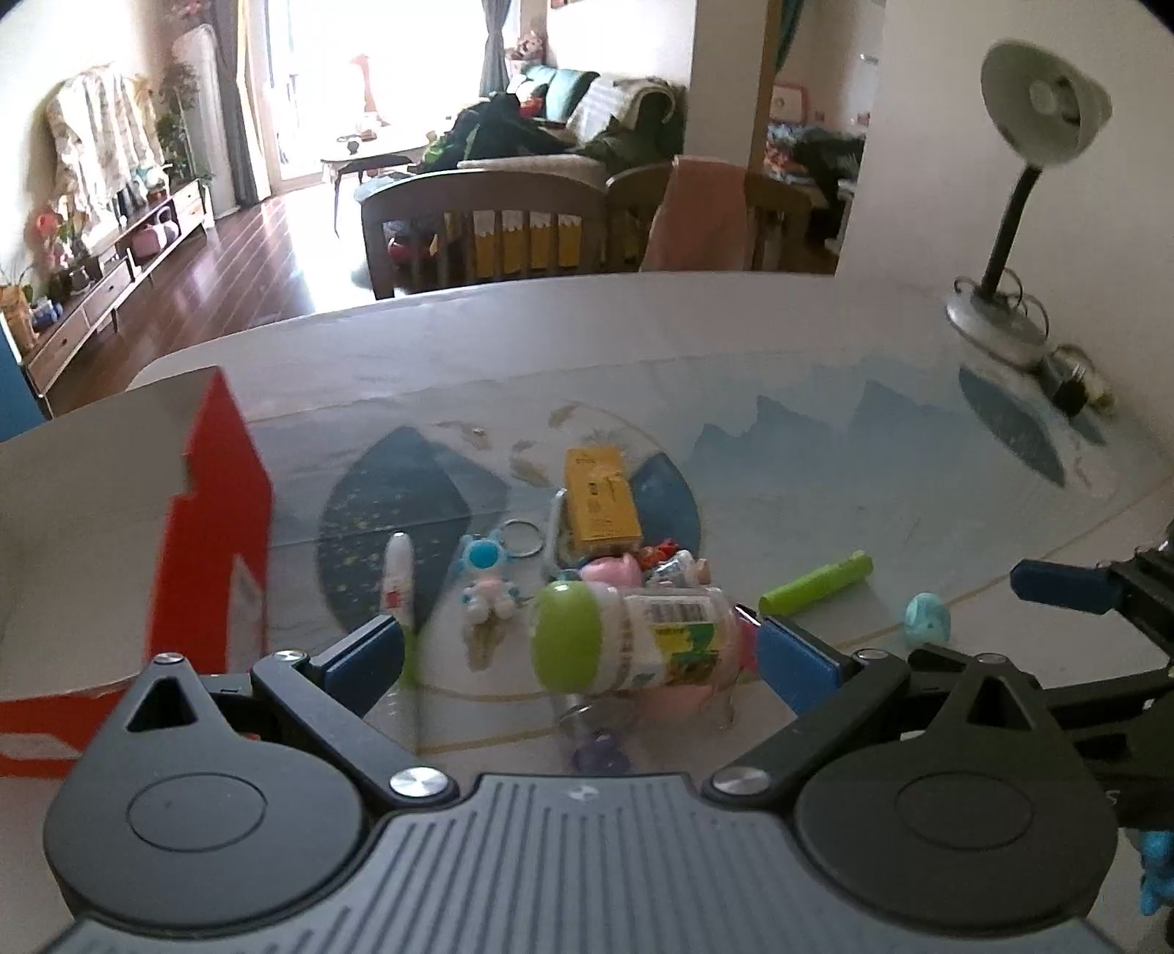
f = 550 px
Q: Moving the teal ball which way, left or right, would make it more off-centre in the picture?
A: right
Q: Which side of the red box at <213, 528> do I nudge, right or left, so it ends up closer to the middle of the image?
A: left
Q: Would nudging the camera rightward bring the teal ball closer to the middle of the view?
A: yes
